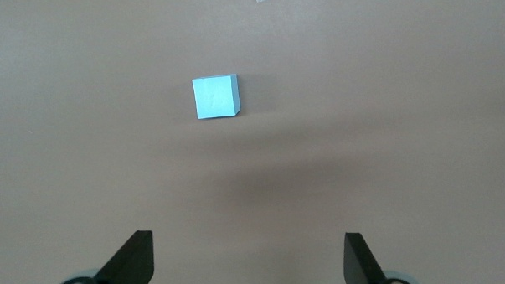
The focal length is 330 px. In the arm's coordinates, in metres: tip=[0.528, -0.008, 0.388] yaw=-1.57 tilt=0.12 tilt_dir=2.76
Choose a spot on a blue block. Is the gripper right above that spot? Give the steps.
Blue block: at (214, 91)
Going straight down, the gripper lands at: (275, 105)
Gap right in the picture ~ -0.090 m
Gap up in the picture ~ 0.031 m
Picture right, in the arm's axes = (cos(yaw), sin(yaw)) = (cos(-1.57), sin(-1.57)) = (0.001, -1.000)
Picture up, in the arm's axes = (-sin(yaw), cos(yaw)) = (1.000, 0.001)
Move = gap right * picture right + gap up * picture up = -0.090 * (0.001, -1.000) + 0.031 * (1.000, 0.001) = (0.031, 0.090) m
Target = tip + move = (0.528, -0.008) + (0.031, 0.090) = (0.559, 0.082) m
Distance to move = sqrt(0.031**2 + 0.090**2) = 0.095 m
Lined up (within 0.02 m)? 0.095 >= 0.02, so no
